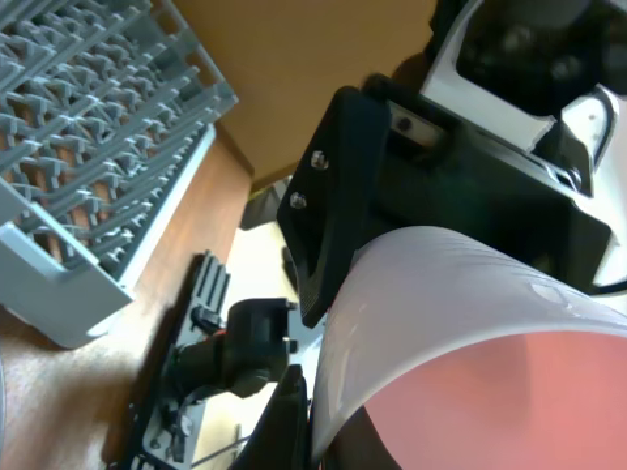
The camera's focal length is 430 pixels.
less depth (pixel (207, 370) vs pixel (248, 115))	Pixel (207, 370).
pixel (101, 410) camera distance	0.408 metres.
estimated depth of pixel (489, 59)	0.149 metres.
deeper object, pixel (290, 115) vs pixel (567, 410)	Pixel (290, 115).
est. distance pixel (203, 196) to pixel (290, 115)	0.248 metres.
